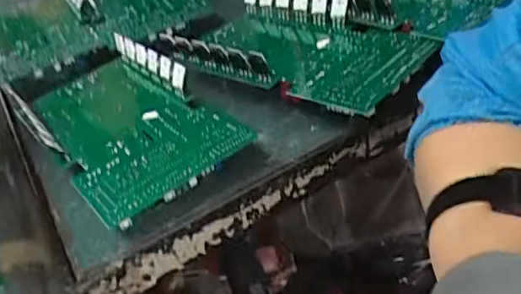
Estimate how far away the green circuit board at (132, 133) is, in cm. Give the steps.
Edge pixels: (103, 222), (251, 130)
Actual size: about 14.3 cm
Size in the image = sqrt((251 - 103)^2 + (222 - 130)^2) = 174 px
Focal length: about 550 px
Depth = focal length * actual size / size in the image = 550 * 14.3 / 174 = 45.2 cm
